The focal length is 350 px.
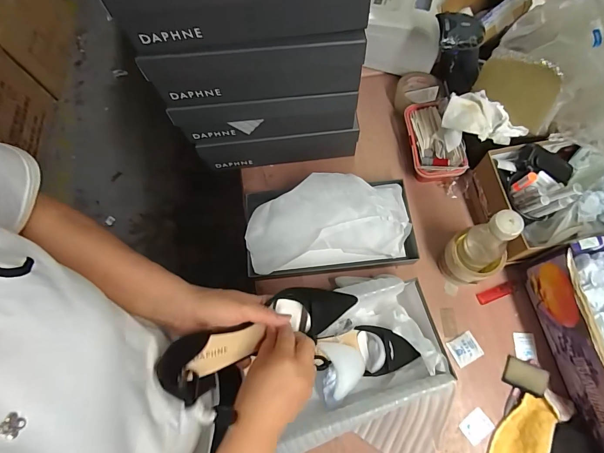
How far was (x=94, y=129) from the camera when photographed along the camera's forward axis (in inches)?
63.06

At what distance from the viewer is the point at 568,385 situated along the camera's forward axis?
527 mm

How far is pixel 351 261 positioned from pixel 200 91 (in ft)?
1.234

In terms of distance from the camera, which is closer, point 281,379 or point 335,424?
point 281,379

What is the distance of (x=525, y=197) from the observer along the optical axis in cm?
52.6

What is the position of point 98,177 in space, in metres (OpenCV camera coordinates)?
(-0.832, -0.205, 1.508)

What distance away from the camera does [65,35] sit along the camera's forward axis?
5.343 feet

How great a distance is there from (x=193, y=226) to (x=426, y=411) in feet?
3.908

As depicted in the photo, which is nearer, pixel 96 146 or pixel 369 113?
pixel 369 113

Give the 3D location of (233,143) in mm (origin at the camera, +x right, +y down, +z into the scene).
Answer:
(-121, -151, 640)

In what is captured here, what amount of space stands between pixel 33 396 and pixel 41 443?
0.091ft

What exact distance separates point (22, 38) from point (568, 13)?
72.07 inches

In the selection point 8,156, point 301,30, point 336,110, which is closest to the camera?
point 8,156

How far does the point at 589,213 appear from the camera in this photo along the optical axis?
0.544 m

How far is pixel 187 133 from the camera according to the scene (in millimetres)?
610

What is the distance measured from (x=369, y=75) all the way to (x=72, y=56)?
1478 mm

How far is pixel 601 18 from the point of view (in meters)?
0.457

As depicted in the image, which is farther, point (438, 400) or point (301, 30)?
point (438, 400)

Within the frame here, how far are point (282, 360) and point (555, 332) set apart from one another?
1.506 ft

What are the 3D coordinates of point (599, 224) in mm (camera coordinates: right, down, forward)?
(511, -3, 554)

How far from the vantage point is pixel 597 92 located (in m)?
0.507

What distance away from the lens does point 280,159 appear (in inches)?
27.89

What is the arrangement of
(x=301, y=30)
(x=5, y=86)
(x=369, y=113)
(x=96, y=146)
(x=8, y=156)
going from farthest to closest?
(x=96, y=146), (x=5, y=86), (x=369, y=113), (x=301, y=30), (x=8, y=156)
